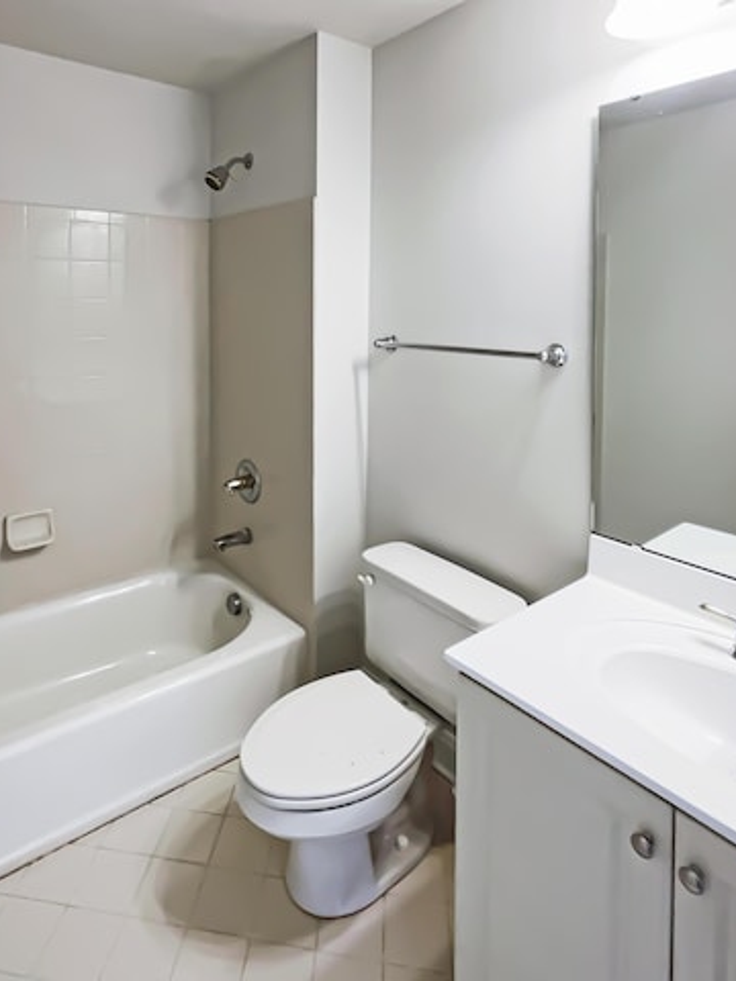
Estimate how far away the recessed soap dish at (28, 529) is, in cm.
240.6
